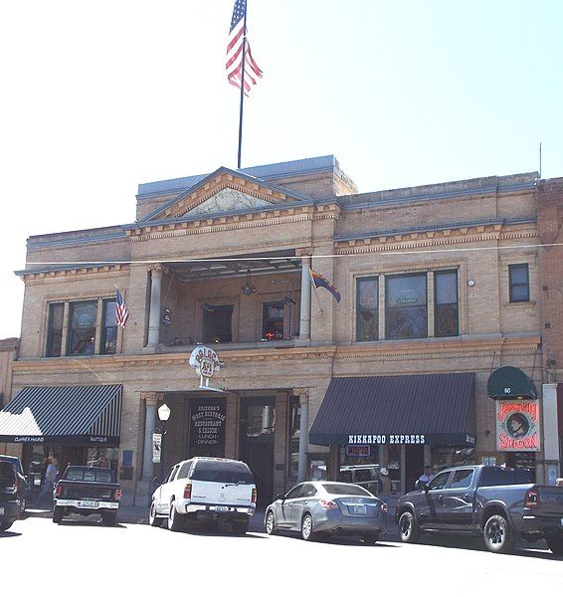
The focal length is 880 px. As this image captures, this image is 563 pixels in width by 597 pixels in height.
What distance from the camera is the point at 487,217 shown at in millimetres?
27453

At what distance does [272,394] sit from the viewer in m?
32.6

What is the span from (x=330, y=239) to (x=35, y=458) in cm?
1508

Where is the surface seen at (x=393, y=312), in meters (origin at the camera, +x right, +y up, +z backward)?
(3.65, -0.47, -28.56)

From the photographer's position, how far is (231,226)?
3147 centimetres

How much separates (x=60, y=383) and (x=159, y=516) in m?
12.8

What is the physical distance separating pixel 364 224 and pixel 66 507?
13.2m

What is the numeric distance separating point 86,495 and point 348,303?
1063 centimetres

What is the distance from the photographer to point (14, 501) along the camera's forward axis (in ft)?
61.2

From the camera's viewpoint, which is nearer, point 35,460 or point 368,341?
point 368,341

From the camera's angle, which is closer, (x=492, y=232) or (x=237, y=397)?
(x=492, y=232)

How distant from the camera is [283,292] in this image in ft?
109

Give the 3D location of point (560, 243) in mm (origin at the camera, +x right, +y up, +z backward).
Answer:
(8278, 1638, -25969)

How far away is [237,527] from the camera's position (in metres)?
21.3

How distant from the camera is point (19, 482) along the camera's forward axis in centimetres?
1947

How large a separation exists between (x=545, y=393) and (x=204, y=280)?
14.7m

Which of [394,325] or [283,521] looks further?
[394,325]

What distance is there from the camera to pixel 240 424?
3297 cm

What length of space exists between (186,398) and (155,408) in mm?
2203

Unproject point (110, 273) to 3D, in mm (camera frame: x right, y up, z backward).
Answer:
(-6663, 991, -34188)

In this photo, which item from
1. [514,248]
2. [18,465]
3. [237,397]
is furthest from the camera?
[237,397]

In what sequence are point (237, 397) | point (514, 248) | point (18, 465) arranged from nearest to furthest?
point (18, 465) < point (514, 248) < point (237, 397)

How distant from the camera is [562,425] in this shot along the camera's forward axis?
985 inches
